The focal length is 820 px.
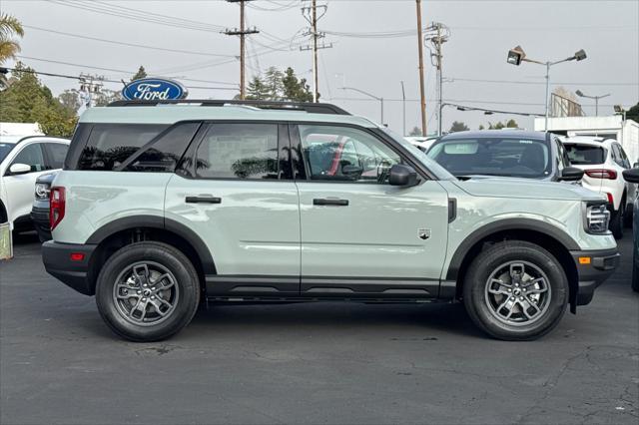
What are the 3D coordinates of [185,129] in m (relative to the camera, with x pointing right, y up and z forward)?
(-1.14, 0.71, 6.93)

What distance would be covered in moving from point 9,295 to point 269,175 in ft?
13.4

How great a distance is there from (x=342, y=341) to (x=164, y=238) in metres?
1.76

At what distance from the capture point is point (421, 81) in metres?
42.8

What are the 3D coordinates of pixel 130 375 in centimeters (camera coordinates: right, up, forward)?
(-137, -118, 592)

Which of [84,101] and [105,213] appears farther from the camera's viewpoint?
[84,101]

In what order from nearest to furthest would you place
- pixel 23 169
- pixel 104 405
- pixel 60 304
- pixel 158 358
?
pixel 104 405 → pixel 158 358 → pixel 60 304 → pixel 23 169

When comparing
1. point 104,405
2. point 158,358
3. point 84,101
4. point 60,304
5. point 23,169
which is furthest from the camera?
point 84,101

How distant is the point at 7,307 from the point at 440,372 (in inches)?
191

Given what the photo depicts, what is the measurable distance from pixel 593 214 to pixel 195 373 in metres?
3.54

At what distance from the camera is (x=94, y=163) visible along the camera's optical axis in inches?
271

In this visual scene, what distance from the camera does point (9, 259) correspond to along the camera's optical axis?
12336 mm

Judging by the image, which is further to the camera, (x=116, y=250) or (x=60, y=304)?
(x=60, y=304)

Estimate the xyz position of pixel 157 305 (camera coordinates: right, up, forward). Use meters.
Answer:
(-1.35, -0.78, 6.82)

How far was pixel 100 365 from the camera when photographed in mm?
6211

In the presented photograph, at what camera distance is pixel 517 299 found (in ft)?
22.4

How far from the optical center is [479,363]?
6215 mm

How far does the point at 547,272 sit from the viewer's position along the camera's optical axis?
266 inches

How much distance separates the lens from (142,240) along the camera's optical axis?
699 centimetres

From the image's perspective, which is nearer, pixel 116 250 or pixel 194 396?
pixel 194 396

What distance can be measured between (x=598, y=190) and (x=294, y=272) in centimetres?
820

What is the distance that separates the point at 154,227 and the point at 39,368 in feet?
4.70

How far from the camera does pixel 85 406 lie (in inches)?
205
